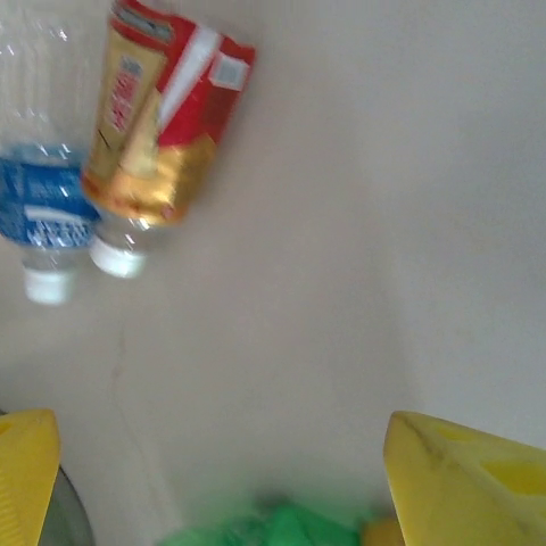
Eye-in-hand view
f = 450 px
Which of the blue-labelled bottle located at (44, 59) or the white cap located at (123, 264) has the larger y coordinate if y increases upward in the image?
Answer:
the blue-labelled bottle
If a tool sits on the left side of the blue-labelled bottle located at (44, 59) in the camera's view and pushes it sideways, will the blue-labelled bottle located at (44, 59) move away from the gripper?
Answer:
no
